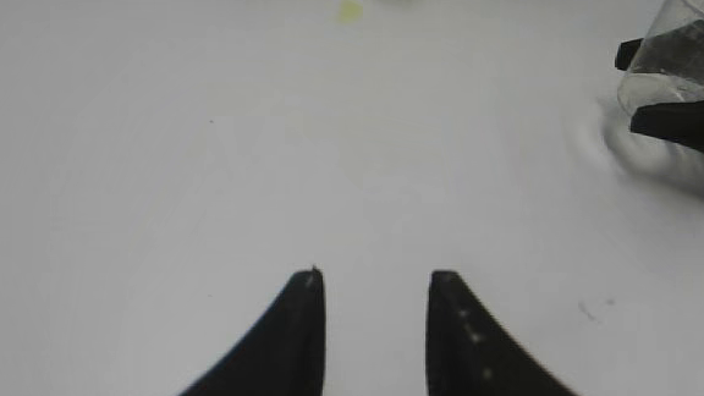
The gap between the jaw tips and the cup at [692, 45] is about 326 mm.
